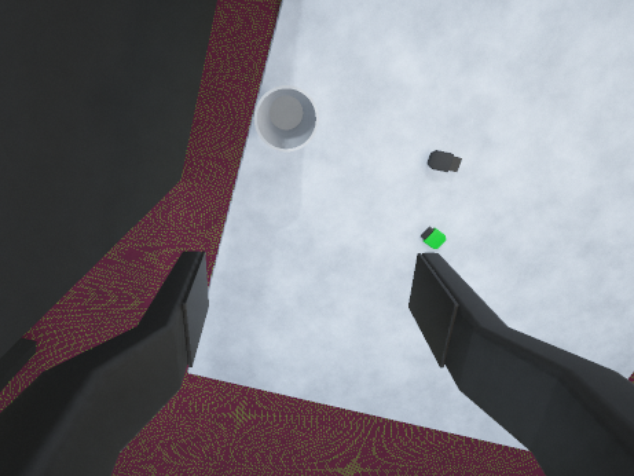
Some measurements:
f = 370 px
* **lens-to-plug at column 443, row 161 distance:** 47.4 centimeters.
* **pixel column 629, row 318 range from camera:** 61.2 centimeters.
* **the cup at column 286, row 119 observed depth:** 44.3 centimeters.
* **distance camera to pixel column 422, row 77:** 44.2 centimeters.
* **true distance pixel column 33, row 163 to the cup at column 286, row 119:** 33.9 centimeters.
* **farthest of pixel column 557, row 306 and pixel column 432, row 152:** Pixel column 557, row 306.
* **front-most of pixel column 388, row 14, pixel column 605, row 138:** Pixel column 388, row 14.
